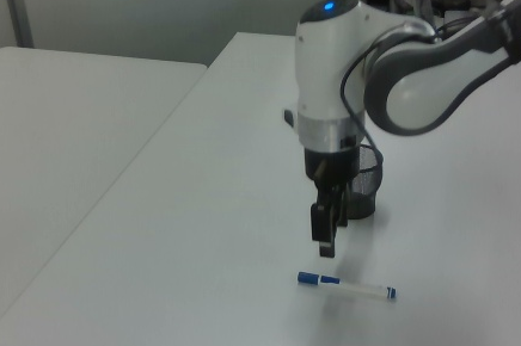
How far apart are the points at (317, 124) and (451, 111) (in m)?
0.17
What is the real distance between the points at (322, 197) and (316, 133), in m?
0.10
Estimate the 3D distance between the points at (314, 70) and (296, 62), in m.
0.03
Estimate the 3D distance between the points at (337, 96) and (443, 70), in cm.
14.6
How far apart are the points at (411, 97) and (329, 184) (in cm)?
20.9
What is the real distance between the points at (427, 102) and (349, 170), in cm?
18.9
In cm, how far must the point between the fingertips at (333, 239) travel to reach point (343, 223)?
3.9
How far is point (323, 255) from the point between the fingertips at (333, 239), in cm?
5.1
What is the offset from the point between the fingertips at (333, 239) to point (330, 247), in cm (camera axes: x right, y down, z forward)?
-1.5, 1.1, -4.9
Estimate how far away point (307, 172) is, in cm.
99.6
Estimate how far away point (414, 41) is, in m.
0.83
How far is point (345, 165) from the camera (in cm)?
96.3
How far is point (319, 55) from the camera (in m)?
0.87
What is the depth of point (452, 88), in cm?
79.5
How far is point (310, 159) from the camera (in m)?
0.98
